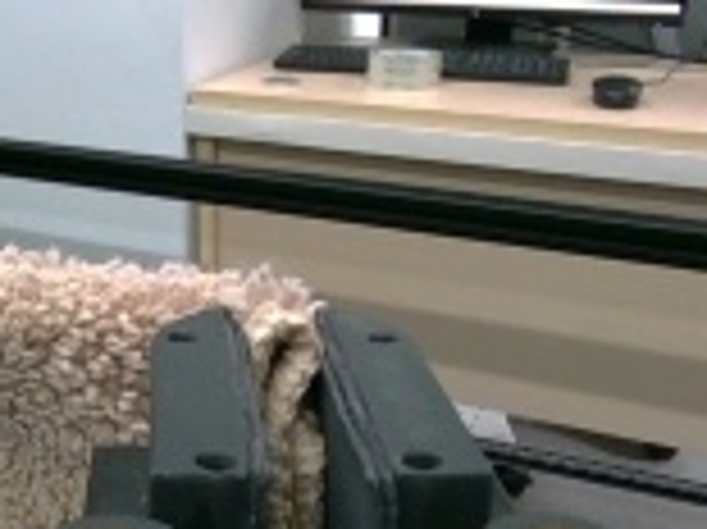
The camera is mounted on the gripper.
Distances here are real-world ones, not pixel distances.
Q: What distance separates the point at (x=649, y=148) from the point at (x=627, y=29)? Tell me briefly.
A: Around 1.7 feet.
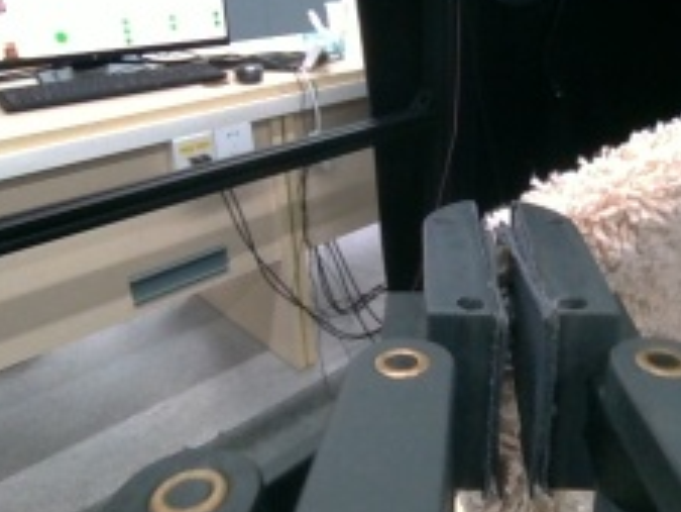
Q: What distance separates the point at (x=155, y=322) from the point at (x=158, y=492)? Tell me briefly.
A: Around 6.6 feet.
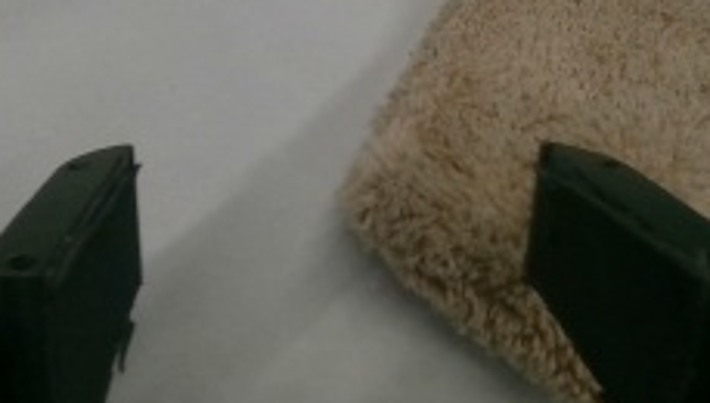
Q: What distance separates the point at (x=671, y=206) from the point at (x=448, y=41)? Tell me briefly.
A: Around 0.3 feet.
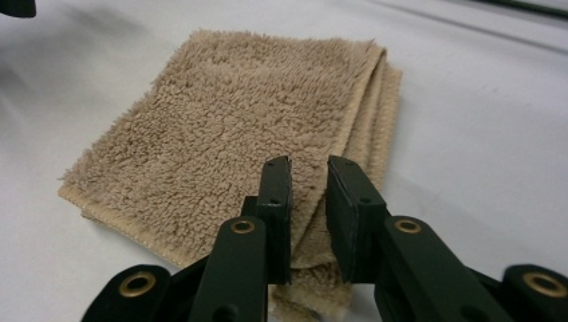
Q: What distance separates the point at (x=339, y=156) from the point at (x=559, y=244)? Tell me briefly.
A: Around 0.3 feet.
